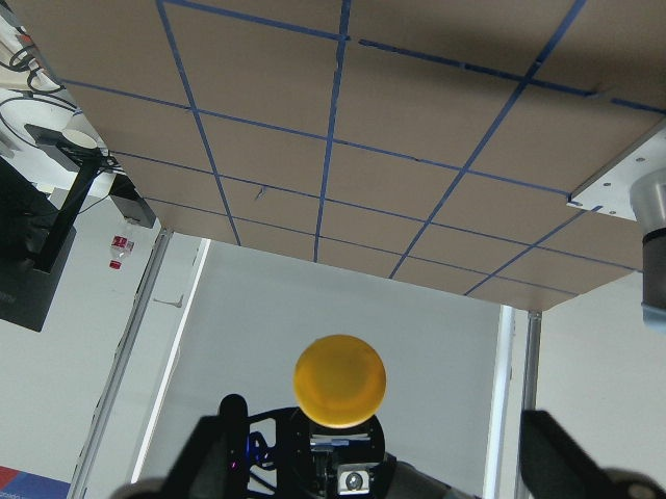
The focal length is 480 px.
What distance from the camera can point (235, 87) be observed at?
2.467 ft

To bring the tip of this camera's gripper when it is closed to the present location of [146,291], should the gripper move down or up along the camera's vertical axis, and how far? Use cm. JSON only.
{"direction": "down", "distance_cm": 6.4}

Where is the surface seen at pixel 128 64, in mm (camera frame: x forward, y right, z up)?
(750, -321, 287)

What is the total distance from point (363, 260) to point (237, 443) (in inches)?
41.51

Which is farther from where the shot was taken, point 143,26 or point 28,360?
point 28,360

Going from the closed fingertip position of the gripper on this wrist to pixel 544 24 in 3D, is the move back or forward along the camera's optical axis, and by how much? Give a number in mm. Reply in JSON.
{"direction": "forward", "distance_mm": 369}

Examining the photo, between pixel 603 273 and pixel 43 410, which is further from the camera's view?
pixel 43 410

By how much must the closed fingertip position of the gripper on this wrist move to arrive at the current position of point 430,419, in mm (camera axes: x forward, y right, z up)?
(2169, 446, -761)

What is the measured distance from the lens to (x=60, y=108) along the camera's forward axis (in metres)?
1.04

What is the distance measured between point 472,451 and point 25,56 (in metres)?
2.29

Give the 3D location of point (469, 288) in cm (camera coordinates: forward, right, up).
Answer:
(144.0, 40.0, -11.6)

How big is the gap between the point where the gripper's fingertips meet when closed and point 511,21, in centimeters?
52.1

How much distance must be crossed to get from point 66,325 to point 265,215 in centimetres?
174.0

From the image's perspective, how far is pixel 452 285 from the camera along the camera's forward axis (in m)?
1.45

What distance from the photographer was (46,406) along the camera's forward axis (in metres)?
2.31

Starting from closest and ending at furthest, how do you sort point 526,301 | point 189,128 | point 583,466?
1. point 583,466
2. point 189,128
3. point 526,301

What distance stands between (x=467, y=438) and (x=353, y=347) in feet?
7.72

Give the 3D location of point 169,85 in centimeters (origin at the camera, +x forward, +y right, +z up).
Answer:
(78.2, -26.8, 26.5)

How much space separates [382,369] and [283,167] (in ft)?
2.60

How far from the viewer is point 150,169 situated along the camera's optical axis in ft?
3.62

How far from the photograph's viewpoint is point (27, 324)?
1.28 metres

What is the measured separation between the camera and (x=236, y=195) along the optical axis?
1145 mm

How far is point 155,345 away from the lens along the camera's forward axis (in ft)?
7.85

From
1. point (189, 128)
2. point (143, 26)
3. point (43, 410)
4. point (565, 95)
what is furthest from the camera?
point (43, 410)

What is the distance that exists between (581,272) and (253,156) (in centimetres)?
81.7

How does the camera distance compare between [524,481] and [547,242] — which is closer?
[524,481]

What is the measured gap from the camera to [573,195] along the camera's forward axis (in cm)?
83.7
